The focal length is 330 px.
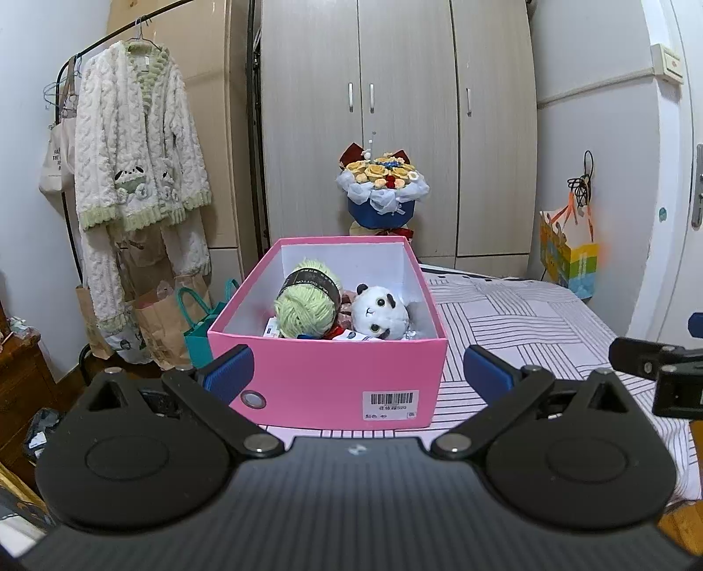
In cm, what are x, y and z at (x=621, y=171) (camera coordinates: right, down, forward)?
(73.2, -27.2, 64.8)

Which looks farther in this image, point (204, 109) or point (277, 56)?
point (204, 109)

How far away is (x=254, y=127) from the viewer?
121.3 cm

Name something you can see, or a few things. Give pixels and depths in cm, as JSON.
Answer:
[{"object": "white panda plush", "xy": [380, 314], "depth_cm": 39.0}, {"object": "green yarn ball", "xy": [306, 308], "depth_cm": 35.5}, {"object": "flower bouquet", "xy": [382, 189], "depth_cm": 87.7}, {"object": "wardrobe", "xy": [396, 110], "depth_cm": 104.9}, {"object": "colourful bag", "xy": [569, 259], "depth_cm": 78.3}, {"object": "fluffy robe", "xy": [136, 176], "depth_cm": 81.9}]

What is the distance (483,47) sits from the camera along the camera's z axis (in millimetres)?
957

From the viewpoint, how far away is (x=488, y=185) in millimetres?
1149

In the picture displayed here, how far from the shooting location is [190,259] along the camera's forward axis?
1.22 metres

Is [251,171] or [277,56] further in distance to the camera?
[251,171]

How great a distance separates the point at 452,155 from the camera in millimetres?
1108

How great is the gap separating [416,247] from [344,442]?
47.17 inches

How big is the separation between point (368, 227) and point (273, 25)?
2.718ft

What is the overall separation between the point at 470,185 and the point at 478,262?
1.032ft

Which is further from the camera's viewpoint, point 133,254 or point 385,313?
point 133,254

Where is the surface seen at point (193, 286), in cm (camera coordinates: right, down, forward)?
(-63.5, 6.1, 118.0)

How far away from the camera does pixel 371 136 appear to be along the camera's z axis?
108.1cm

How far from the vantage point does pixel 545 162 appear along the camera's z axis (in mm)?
1098

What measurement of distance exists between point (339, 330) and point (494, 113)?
1073 mm

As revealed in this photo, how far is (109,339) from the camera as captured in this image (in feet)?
3.39
